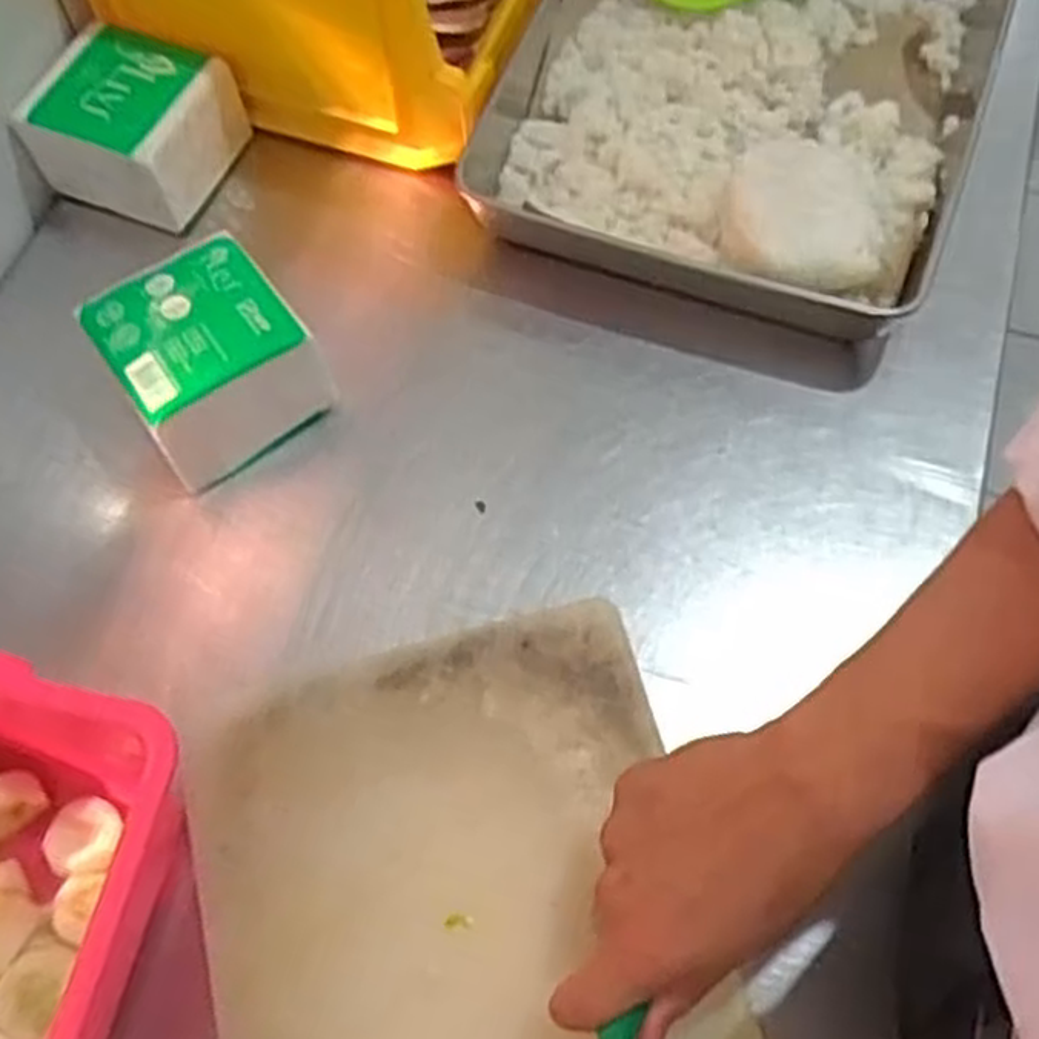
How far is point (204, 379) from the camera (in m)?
0.581
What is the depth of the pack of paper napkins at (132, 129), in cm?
70.3
